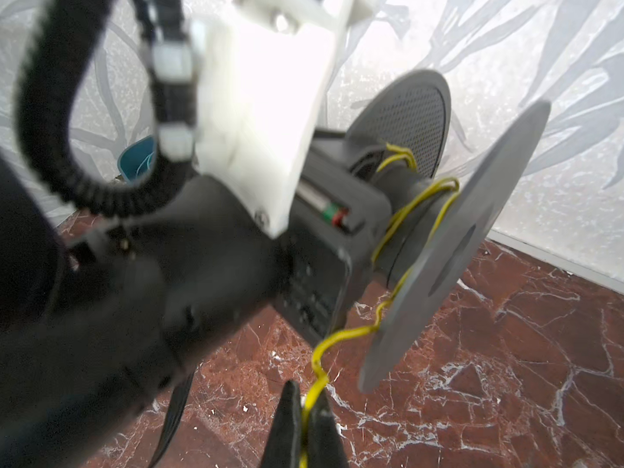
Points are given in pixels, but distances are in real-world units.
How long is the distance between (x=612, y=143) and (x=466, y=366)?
0.33 m

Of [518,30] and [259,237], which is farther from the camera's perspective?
[518,30]

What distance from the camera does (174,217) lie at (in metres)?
0.09

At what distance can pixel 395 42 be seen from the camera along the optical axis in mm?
425

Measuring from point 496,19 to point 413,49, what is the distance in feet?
0.33

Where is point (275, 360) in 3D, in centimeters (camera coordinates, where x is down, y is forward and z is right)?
(16.7, 41.8, -5.4)

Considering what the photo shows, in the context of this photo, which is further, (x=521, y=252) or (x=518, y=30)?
(x=521, y=252)

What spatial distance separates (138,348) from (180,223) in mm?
34

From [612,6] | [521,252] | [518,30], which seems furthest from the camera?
[521,252]

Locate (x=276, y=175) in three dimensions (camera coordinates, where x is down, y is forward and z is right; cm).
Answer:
(-1.6, 8.5, -1.1)

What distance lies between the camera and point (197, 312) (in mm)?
86

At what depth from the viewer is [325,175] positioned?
0.332 ft

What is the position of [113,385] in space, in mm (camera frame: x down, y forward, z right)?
(36, 72, -50)

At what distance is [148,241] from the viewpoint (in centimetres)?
8.4

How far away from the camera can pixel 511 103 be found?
0.41 meters

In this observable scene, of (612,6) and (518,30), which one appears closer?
(612,6)

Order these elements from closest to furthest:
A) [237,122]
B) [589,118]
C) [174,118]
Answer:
[174,118]
[237,122]
[589,118]

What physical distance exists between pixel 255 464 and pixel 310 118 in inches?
16.01

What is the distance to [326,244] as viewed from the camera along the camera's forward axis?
0.288 feet

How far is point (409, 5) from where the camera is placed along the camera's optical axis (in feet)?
1.27

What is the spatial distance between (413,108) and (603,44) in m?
0.31

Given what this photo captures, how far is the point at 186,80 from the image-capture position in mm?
61

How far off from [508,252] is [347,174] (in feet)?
1.72
